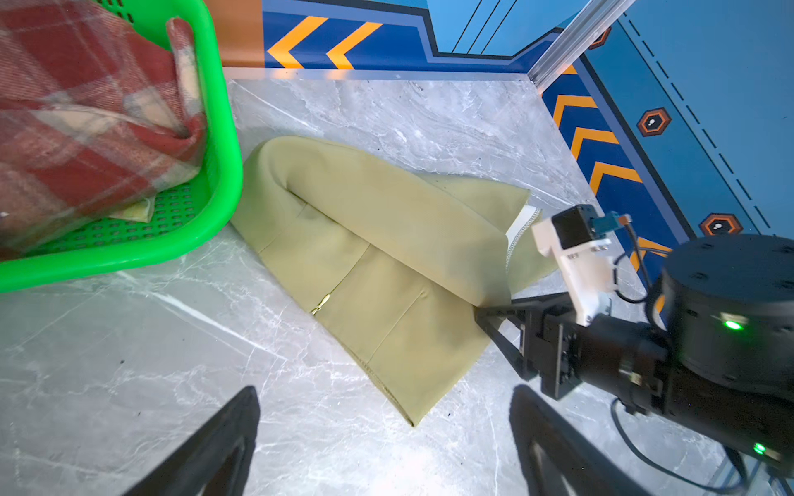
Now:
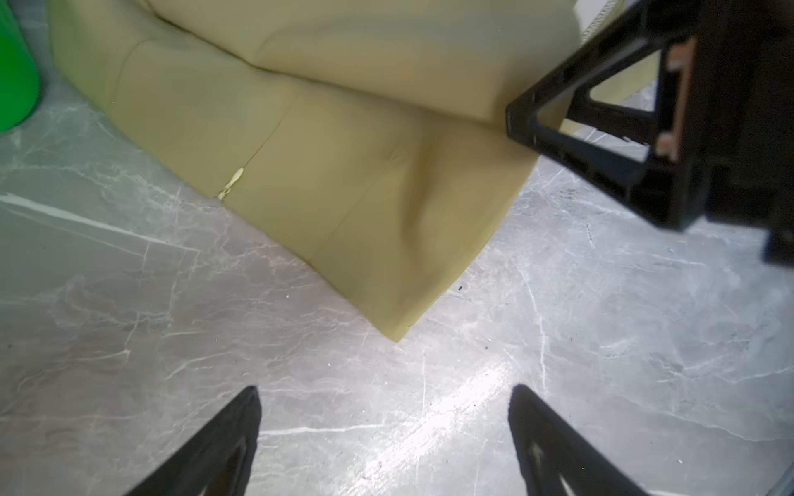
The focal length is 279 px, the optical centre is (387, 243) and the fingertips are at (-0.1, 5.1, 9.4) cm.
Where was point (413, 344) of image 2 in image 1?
[415, 453]
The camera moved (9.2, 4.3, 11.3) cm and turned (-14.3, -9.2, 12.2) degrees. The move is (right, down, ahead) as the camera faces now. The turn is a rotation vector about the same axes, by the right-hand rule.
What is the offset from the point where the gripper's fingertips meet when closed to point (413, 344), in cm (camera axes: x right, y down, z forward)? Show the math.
In image 1: (415, 453)
Lens distortion: small
Corrected for the turn = (415, 453) rotated by (14.3, 9.2, -12.2) degrees = (487, 352)
Shift in x = 487 - 413 = 74 px
Pixels from centre = 487 - 387 = 100 px
Depth = (focal length × move right - pixels from centre × move ahead) / shift = (279 × 9.2 - 100 × 11.3) / 74 = (2566.8 - 1130) / 74 = 1436.8 / 74 = 19.4 cm
Right of the camera ≈ 1.9 cm
Down from the camera ≈ 6.7 cm
Offset = (right, down, depth) - fingertips = (1.9, 6.7, 19.4) - (-0.1, 5.1, 9.4) = (2.0, 1.6, 10.0) cm
Is that point where the fingertips would close? no
